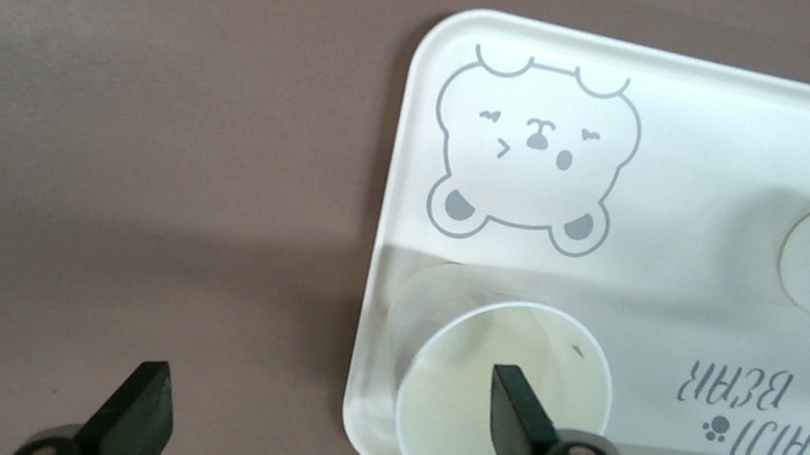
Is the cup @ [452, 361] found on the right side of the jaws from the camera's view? yes
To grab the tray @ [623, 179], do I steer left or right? right
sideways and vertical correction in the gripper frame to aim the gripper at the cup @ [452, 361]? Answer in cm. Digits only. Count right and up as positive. (5.3, -3.0)
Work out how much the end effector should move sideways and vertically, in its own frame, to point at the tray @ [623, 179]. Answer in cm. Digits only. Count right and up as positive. (13.8, 5.8)
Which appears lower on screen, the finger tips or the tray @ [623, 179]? the finger tips
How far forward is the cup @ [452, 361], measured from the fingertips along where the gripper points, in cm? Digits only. 9.8
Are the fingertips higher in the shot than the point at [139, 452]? yes
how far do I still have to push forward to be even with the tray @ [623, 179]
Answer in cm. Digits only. 10.9
